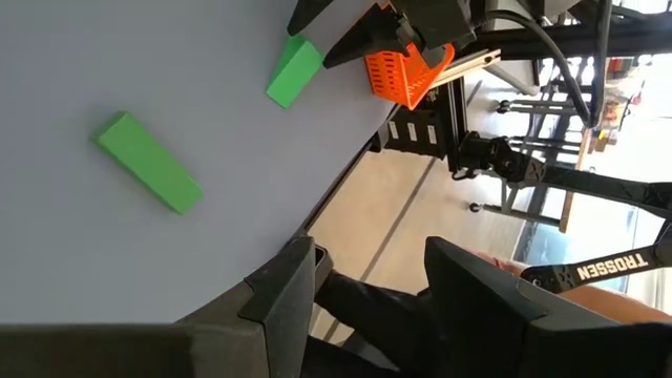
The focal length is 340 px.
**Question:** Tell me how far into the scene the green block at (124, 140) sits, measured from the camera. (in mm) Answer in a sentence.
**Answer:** The range from the camera to the green block at (124, 140) is 209 millimetres.

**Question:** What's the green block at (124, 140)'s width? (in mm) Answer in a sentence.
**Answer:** The real-world width of the green block at (124, 140) is close to 26 millimetres.

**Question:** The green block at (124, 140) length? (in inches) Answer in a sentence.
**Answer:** The span of the green block at (124, 140) along its longest direction is 3.0 inches.

